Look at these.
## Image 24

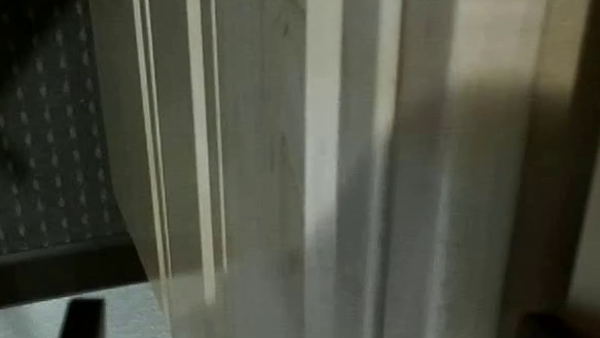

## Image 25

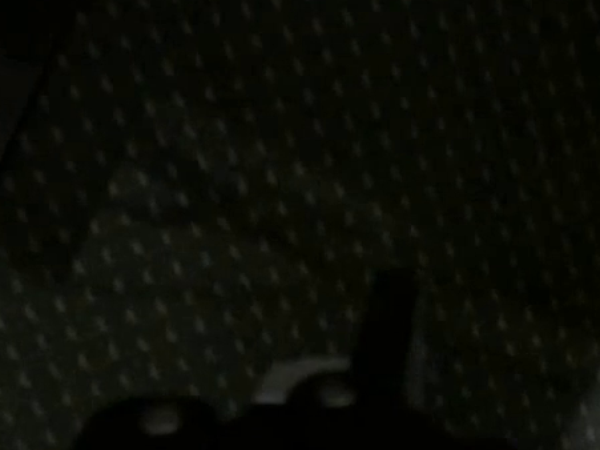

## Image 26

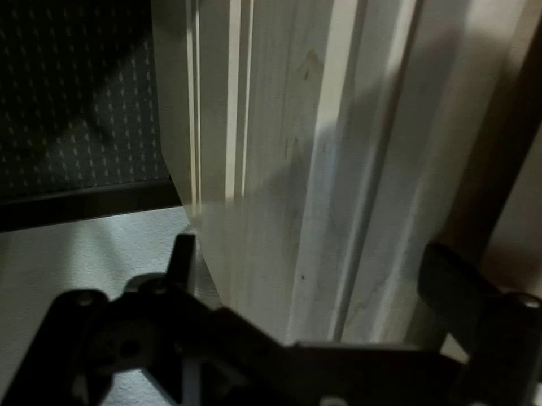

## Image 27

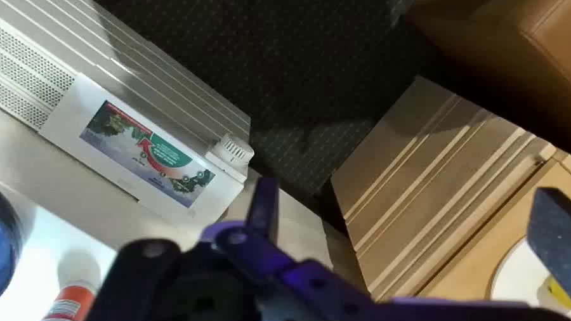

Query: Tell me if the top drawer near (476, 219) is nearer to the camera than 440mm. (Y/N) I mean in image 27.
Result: N
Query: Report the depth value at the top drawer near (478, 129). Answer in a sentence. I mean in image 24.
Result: Seen from the camera, the top drawer near (478, 129) lies at a depth of 159mm.
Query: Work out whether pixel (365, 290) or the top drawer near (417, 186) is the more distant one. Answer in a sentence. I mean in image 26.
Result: Comparing the top drawer near (417, 186) and pixel (365, 290), the more distant object is pixel (365, 290).
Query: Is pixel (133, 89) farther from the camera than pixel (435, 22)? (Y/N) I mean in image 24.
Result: Y
